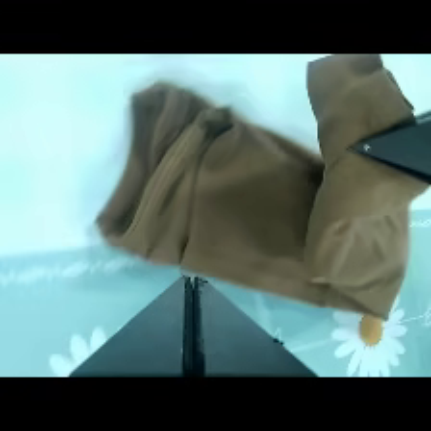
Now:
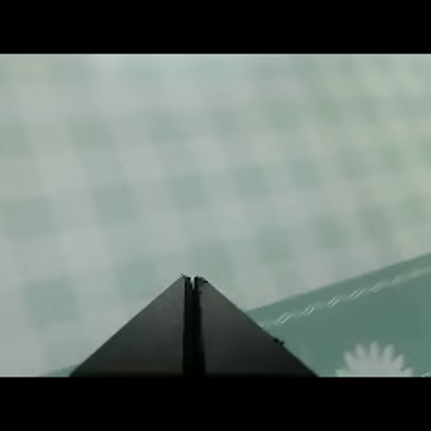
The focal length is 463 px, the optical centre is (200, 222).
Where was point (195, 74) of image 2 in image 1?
out of view
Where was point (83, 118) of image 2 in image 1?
out of view
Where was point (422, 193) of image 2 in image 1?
out of view
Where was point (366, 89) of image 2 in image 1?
out of view
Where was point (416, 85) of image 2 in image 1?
out of view
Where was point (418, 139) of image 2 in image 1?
out of view
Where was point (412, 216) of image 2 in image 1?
out of view
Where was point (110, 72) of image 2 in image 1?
out of view
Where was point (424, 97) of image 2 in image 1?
out of view
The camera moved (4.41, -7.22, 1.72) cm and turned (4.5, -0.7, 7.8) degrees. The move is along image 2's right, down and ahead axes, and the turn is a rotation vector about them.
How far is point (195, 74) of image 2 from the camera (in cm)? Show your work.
In image 1: out of view, so can't triangulate
Estimated depth ≈ 52.2 cm
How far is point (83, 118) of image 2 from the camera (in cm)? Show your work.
In image 1: out of view, so can't triangulate
Estimated depth ≈ 44.4 cm
